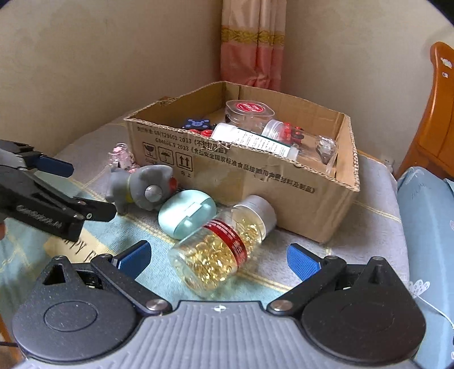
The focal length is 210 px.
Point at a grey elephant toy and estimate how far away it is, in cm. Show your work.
Pixel: (147, 187)
Edges: (139, 167), (142, 208)
Size in the image = √((142 - 139)² + (208 - 167)²) = 41 px
True size ≈ 3.9 cm
Depth = focal length · true size / size in the image = 210 · 3.9 / 41 = 20.0 cm
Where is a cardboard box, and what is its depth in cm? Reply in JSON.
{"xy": [311, 201], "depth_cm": 16.6}
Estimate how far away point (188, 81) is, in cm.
63.5
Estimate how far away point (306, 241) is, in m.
0.195
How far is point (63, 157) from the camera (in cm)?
28.4
